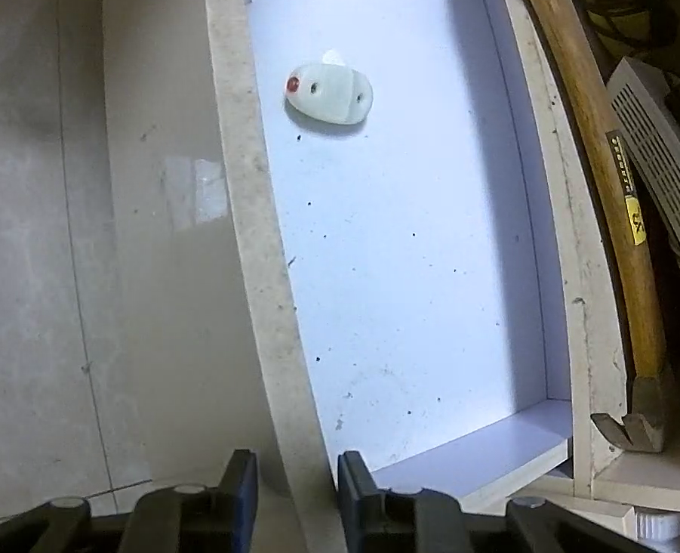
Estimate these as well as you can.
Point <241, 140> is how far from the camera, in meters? 0.149 m.
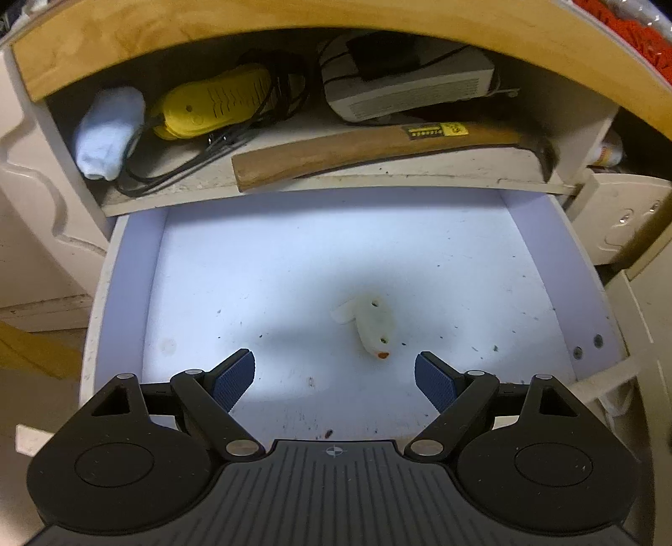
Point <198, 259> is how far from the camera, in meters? 0.274 m.
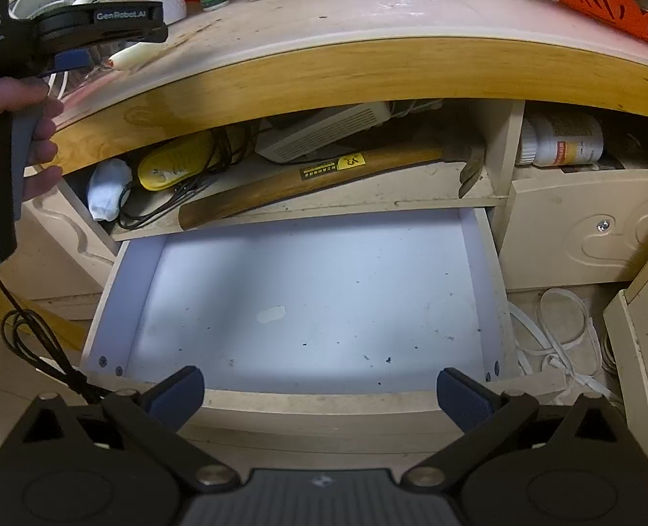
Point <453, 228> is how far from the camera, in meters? 0.400 m.
